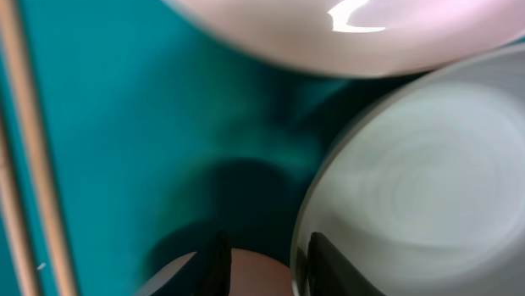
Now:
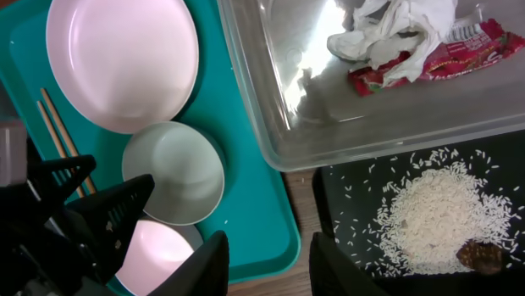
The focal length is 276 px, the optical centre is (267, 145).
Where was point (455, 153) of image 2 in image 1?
out of view
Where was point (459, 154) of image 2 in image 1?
out of view
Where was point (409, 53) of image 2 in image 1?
out of view
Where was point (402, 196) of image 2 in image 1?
out of view
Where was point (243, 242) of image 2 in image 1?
out of view
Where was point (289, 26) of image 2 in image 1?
out of view
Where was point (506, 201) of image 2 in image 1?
out of view
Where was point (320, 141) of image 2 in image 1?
out of view
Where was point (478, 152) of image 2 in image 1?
out of view
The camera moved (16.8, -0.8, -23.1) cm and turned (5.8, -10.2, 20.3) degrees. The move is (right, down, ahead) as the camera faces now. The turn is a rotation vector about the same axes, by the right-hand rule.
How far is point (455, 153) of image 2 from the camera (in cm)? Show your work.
Match in image 1: out of view, so can't triangulate
Depth by eye ≈ 28.6 cm
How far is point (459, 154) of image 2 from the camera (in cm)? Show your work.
Match in image 1: out of view, so can't triangulate
Depth by eye ≈ 28.6 cm
